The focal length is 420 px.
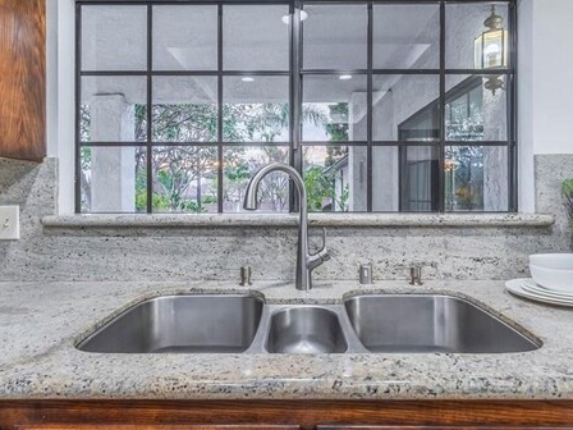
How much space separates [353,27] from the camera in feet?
4.98

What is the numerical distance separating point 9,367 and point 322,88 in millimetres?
1222

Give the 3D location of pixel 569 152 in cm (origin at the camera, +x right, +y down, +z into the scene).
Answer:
(93, -20, 137)

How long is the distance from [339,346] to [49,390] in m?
0.67

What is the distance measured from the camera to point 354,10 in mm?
1508

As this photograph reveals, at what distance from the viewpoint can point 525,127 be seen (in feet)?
4.71

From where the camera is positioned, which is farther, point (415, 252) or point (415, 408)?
point (415, 252)

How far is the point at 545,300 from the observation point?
3.60 ft

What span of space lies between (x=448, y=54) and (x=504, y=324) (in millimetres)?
974

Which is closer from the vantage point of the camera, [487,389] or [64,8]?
[487,389]

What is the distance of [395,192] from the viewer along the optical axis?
1.54 meters

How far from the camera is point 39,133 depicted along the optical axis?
1357mm

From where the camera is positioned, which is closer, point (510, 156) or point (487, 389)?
point (487, 389)

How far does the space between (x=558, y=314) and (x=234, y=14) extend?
1.39 meters

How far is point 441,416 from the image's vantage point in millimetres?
714

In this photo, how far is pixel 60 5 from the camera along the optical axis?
1415 mm

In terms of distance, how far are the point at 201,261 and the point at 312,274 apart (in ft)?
1.21

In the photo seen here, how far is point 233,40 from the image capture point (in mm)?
1535

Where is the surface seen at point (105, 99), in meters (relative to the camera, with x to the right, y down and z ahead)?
(-0.66, -0.43, 1.55)

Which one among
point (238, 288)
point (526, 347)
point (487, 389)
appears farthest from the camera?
point (238, 288)

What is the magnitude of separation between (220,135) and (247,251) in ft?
1.44

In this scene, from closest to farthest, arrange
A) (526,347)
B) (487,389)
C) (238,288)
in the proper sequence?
1. (487,389)
2. (526,347)
3. (238,288)

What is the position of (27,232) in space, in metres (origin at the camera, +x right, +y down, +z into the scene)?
(-0.85, 0.05, 1.40)
